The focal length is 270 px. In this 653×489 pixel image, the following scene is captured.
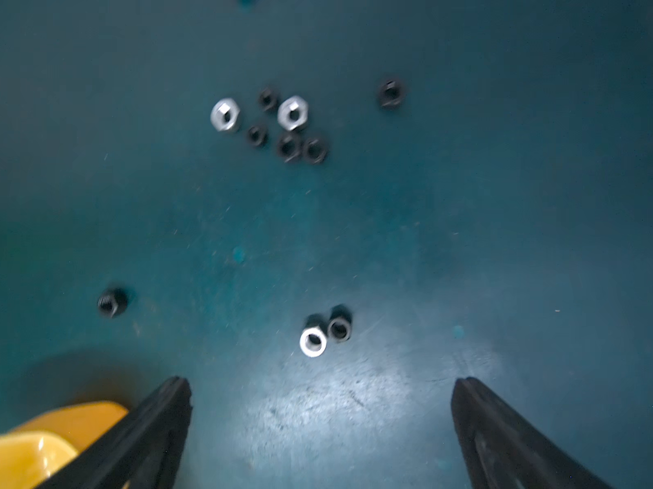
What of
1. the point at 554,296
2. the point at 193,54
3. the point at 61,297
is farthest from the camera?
the point at 61,297

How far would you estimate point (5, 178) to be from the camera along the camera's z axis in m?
0.30

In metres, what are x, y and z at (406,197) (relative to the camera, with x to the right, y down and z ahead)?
(0.070, -0.039, 0.246)

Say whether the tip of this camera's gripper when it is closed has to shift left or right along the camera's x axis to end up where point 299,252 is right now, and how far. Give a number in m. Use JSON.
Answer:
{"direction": "left", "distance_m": 0.021}

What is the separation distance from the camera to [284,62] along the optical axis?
253mm

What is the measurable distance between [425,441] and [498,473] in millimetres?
203

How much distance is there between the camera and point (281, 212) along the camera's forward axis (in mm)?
259

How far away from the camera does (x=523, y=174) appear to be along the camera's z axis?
0.770 ft

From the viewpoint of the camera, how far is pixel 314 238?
25.7 cm

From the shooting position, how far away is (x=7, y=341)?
1.000 feet

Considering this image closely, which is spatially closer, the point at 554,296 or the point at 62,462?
the point at 554,296

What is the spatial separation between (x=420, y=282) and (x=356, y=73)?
18.3 centimetres

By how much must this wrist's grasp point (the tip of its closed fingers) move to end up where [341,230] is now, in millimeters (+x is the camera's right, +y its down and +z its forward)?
(18, -62, 158)

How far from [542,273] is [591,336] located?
5.9cm

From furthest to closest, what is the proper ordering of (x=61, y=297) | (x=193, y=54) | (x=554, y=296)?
(x=61, y=297) → (x=193, y=54) → (x=554, y=296)

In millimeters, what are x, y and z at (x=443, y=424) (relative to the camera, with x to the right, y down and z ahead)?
(102, 148, 250)

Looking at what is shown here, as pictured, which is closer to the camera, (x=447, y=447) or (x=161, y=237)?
(x=447, y=447)

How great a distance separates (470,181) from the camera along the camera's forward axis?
0.24 metres

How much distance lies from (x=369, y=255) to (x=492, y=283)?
0.340 ft

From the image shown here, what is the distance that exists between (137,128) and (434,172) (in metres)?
0.30

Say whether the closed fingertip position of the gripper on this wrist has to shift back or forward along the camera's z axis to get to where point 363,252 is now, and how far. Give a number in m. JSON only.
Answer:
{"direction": "forward", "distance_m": 0.156}

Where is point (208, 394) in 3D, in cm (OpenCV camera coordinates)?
(-12.2, 14.3, 27.6)

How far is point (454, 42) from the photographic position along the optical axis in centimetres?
23.6

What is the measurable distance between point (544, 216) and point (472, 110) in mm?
100

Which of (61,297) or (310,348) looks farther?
(61,297)

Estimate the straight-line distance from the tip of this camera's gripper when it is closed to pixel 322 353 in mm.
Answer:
164

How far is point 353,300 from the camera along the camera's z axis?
10.04 inches
